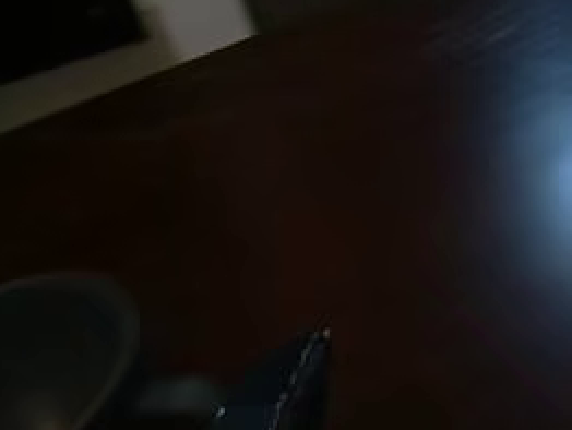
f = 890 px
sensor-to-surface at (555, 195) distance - 35.9 centimetres.
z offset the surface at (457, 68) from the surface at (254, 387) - 37.2 centimetres.
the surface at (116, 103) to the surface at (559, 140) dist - 27.6 centimetres.
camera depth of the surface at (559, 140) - 38.9 centimetres.
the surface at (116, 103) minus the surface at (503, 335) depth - 24.6 centimetres.
